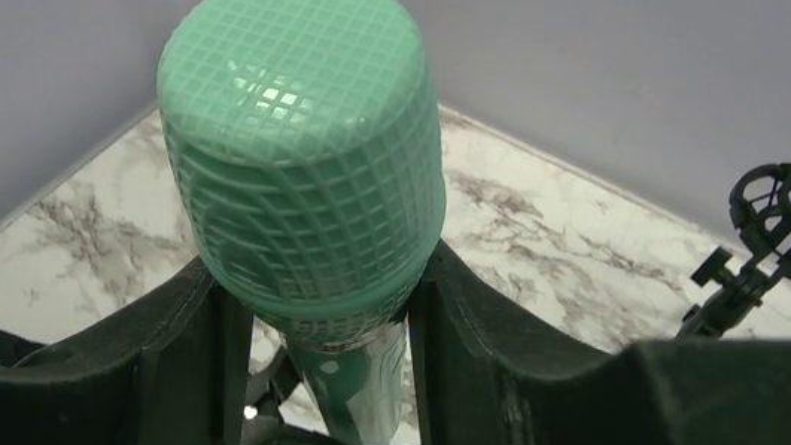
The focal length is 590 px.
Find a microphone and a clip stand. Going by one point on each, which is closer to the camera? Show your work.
Microphone: pixel (298, 106), depth: about 7.3 cm
Clip stand: pixel (778, 201), depth: about 37.3 cm
Compare the depths: 7.3 < 37.3
Answer: microphone
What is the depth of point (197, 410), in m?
0.094
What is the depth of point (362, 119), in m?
0.073
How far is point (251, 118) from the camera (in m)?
0.072
